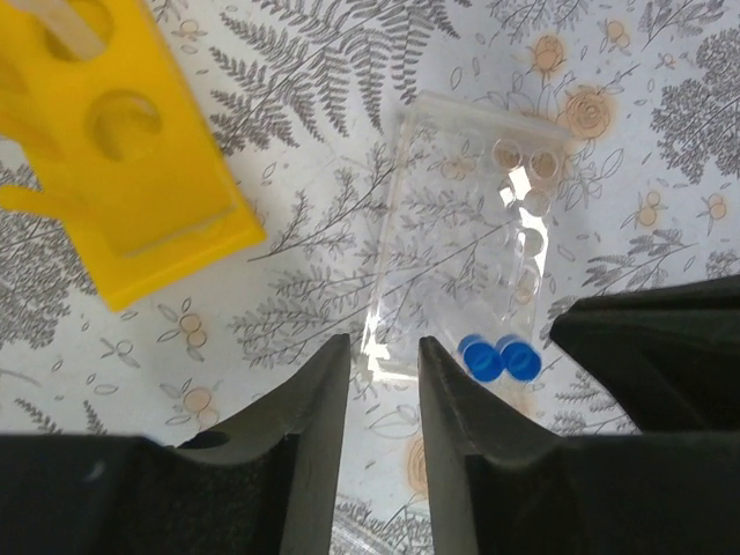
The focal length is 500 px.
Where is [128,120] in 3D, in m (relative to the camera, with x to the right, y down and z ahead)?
(-0.073, -0.048, 0.154)

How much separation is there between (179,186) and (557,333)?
0.438 ft

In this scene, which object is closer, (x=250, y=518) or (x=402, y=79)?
(x=250, y=518)

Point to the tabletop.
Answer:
(710, 116)

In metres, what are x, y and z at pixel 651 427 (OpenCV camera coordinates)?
(0.092, 0.049, 0.157)

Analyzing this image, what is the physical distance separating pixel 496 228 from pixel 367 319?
8.4 cm

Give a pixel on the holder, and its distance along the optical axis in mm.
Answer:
[466, 231], 260 mm

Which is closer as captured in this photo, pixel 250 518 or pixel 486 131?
pixel 250 518

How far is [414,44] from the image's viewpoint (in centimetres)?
25.8

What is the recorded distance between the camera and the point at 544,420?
26.6 cm

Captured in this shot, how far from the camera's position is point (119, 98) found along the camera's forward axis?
0.15 m

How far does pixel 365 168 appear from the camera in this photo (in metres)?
0.25

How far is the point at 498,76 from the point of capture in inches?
10.41

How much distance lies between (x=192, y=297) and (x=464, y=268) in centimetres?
13.6

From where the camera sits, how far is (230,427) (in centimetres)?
8.2

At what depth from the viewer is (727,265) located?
0.928 feet

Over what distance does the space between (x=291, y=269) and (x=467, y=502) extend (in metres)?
0.19

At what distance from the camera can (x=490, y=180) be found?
10.33 inches

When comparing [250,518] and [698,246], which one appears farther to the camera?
[698,246]
